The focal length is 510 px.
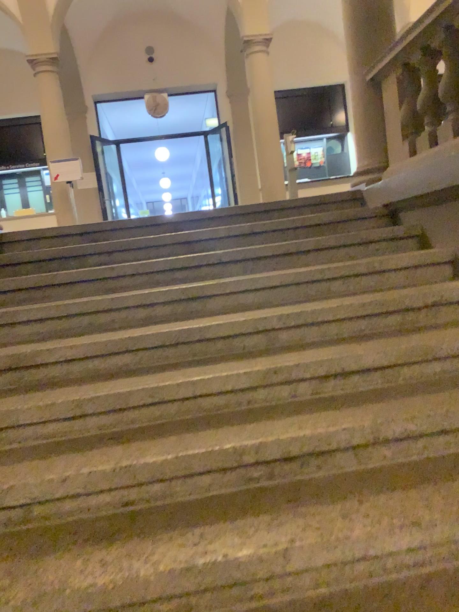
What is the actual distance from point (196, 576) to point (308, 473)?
502 mm

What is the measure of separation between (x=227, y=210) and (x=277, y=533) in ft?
8.31

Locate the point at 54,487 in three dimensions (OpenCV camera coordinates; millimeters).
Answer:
(-534, 580, 1559)

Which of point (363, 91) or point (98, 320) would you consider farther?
point (363, 91)

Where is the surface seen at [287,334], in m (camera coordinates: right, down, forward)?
(0.26, 0.15, 2.22)

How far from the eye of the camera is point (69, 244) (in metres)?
3.24

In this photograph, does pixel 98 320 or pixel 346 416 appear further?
pixel 98 320

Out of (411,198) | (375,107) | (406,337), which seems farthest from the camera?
(375,107)

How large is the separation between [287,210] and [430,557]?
2451 mm

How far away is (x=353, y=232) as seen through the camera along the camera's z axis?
305 cm

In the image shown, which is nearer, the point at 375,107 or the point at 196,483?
the point at 196,483

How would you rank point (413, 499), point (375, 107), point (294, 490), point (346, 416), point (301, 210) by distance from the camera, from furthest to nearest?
point (375, 107) → point (301, 210) → point (346, 416) → point (294, 490) → point (413, 499)

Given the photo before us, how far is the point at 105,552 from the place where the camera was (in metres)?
1.35

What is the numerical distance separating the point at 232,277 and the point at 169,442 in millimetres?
1202

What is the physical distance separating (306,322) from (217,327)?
400 mm

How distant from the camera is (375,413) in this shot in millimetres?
1703

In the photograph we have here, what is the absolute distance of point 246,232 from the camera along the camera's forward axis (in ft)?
10.6

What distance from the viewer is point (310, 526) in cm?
134

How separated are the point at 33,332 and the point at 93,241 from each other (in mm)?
1067

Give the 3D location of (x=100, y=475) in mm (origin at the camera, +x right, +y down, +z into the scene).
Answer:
(-398, 548, 1574)

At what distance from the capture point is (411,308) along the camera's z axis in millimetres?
2264

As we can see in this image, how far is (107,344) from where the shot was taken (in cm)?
223

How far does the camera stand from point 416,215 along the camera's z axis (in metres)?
2.93
